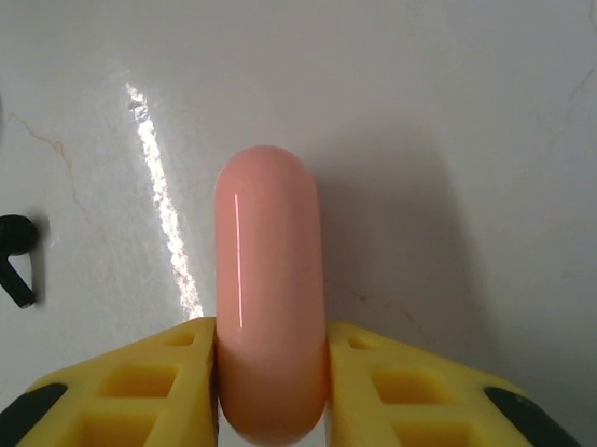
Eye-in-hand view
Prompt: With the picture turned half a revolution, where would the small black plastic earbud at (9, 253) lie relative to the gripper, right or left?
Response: right

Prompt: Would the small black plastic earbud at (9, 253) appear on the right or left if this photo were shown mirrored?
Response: right

